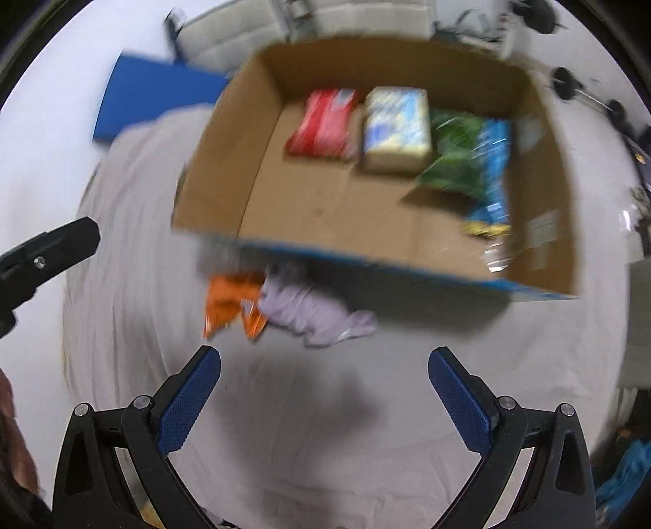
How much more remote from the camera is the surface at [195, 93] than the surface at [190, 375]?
It's 49.1 centimeters farther away.
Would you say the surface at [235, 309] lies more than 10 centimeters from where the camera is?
Yep.
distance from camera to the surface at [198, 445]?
It's roughly 25.5 centimeters from the lens.
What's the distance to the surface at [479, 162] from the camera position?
Looks like 18.7 centimeters.
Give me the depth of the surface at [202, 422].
The depth is 26.0 centimeters.
